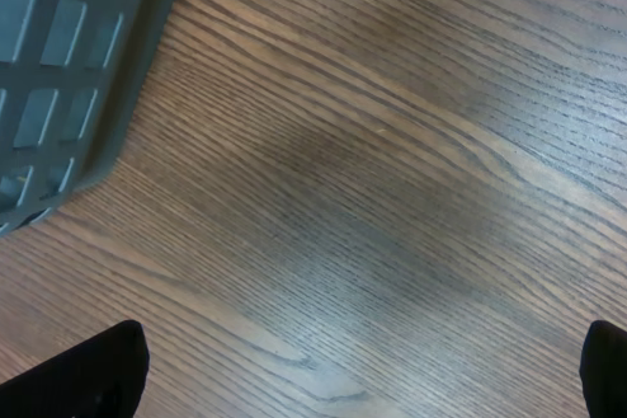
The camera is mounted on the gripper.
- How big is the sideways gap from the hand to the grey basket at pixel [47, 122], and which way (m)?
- 0.127 m left
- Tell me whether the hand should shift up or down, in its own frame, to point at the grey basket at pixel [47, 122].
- up
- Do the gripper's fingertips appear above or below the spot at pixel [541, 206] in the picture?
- below
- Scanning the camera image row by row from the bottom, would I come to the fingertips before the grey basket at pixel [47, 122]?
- yes
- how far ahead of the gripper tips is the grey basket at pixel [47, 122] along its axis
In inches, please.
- 3.6 in
